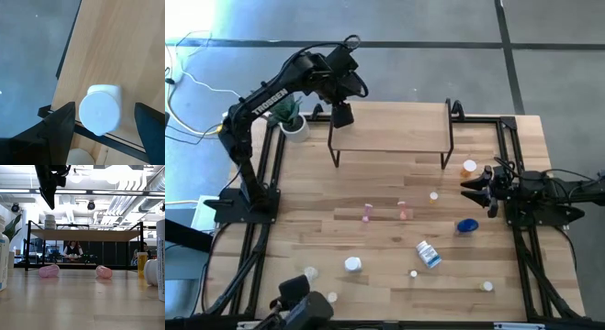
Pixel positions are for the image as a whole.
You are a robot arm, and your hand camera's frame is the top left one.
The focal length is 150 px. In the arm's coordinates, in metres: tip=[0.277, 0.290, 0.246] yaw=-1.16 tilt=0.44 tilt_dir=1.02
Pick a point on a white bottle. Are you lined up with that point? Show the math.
White bottle: at (100, 109)
Where the gripper would land: (112, 105)
Gap right in the image: about -0.011 m
Gap up in the image: about -0.003 m
Image right, in the arm's axes = (cos(yaw), sin(yaw)) = (cos(-1.16), sin(-1.16)) = (0.399, -0.917)
Image up, in the arm's axes = (-sin(yaw), cos(yaw)) = (0.917, 0.399)
Move = gap right * image right + gap up * image up = -0.011 * (0.399, -0.917) + (-0.003) * (0.917, 0.399) = (-0.007, 0.009) m
New position = tip + move = (0.277, 0.290) + (-0.007, 0.009) = (0.270, 0.299) m
Distance to move = sqrt((-0.007)^2 + 0.009^2) = 0.011 m
Lined up (within 0.02 m)? 0.011 < 0.02, so yes
